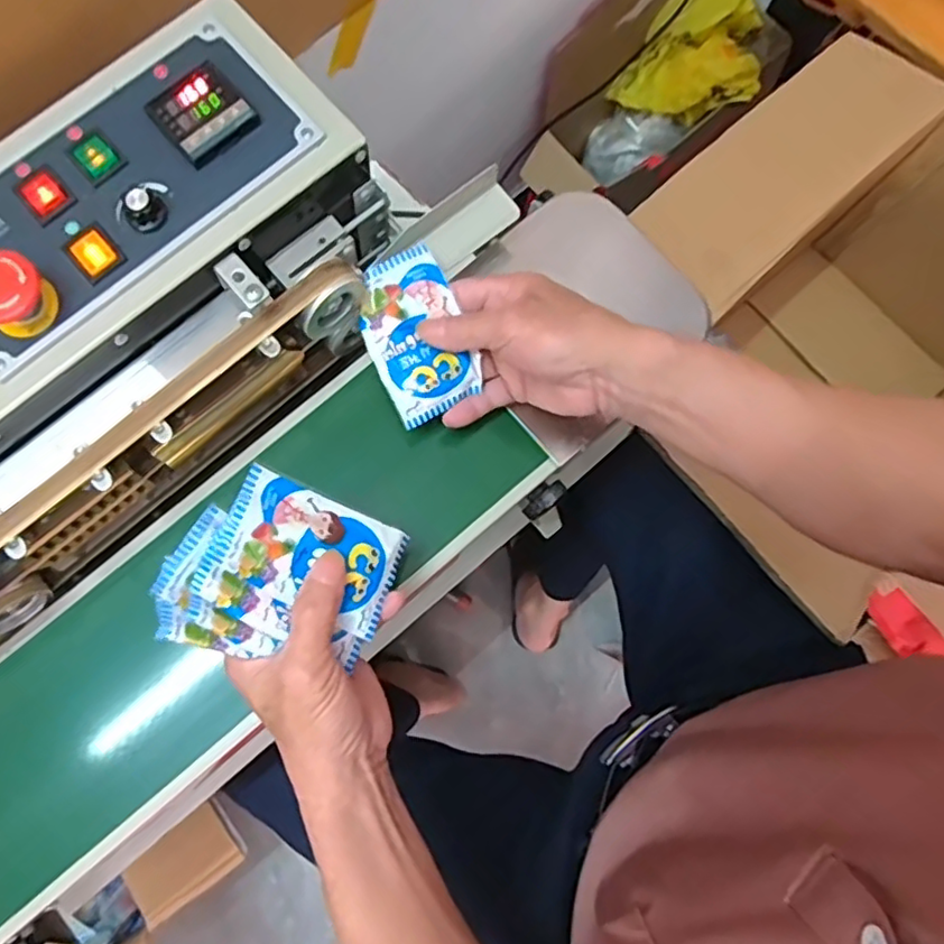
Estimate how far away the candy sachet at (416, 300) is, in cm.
44.5
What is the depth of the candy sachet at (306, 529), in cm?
37.7
